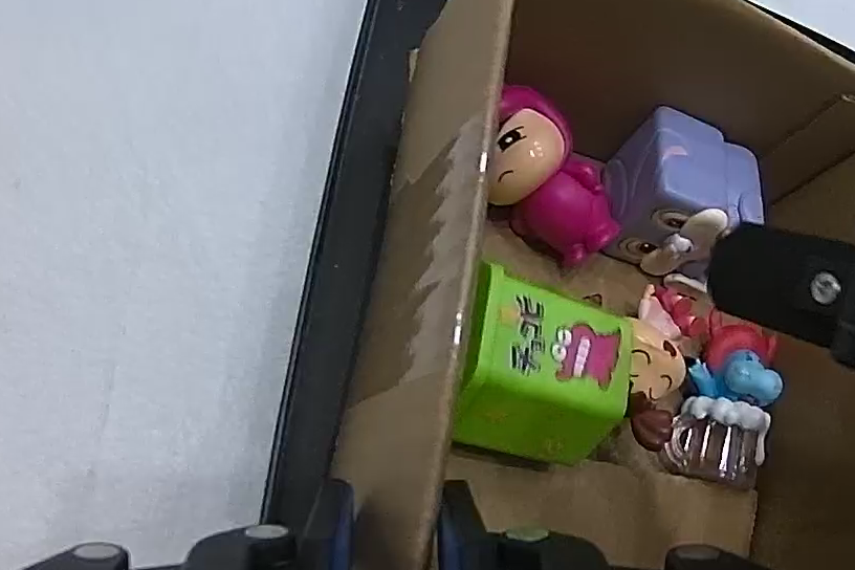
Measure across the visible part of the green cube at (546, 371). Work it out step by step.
Physical size ≈ 4.4 cm
Endpoints: (529, 458), (561, 296)
Size in pixels = √((561 − 529)² + (458 − 296)²) = 165 px
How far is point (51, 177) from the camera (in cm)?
22.8
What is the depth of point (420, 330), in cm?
15.0
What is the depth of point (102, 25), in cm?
25.0
